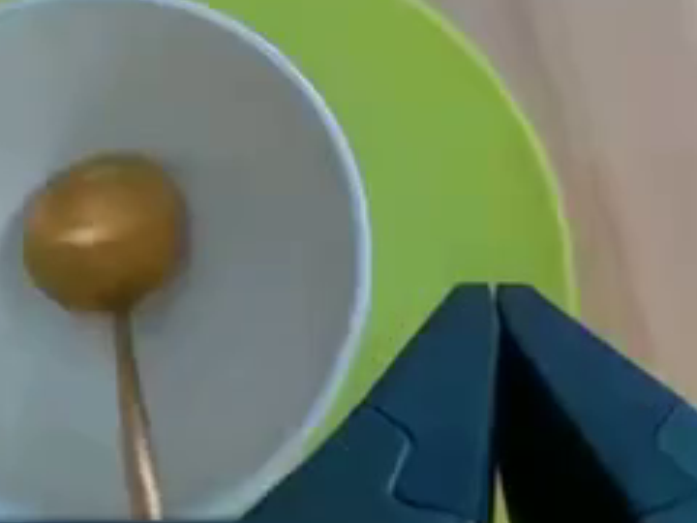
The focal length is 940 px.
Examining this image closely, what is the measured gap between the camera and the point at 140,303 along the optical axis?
1.042 ft

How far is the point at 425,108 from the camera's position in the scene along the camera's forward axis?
1.094 ft

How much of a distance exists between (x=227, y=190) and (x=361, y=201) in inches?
2.52

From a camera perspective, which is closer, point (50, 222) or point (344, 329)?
point (344, 329)

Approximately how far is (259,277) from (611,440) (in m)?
0.230

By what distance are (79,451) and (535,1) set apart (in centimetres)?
22.4

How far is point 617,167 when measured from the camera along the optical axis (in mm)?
338

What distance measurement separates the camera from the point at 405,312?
0.326 meters

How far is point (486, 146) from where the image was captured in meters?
0.328

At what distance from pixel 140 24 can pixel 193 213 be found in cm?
7.0

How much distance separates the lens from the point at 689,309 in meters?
0.330

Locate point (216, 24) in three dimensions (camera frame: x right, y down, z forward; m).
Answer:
(-0.036, -0.065, 0.257)

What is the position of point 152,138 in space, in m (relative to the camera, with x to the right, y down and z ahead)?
(-0.062, -0.040, 0.303)

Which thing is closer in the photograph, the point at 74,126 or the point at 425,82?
the point at 74,126

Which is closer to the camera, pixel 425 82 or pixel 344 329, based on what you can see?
pixel 344 329

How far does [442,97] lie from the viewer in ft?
1.090

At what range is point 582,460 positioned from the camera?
2.76 inches

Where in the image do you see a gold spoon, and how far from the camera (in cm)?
(111, 262), 30.4 cm
